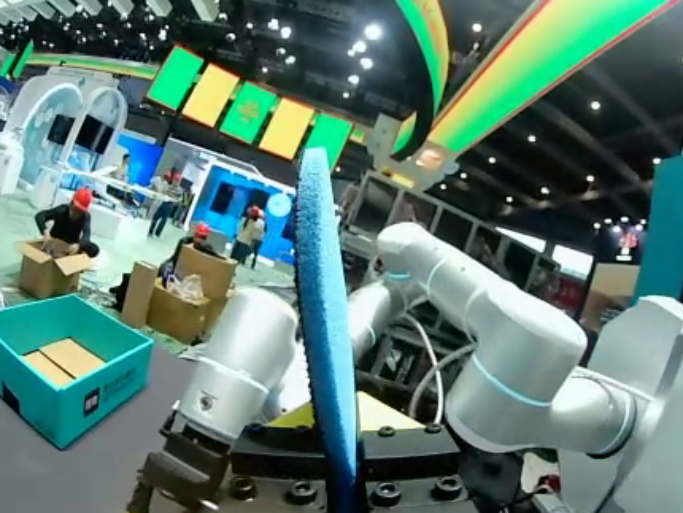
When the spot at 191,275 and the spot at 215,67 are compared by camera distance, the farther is the spot at 215,67.
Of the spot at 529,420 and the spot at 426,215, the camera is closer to the spot at 529,420.
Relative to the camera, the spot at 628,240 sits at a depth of 5.39 meters.
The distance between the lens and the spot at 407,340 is 2.35 meters.
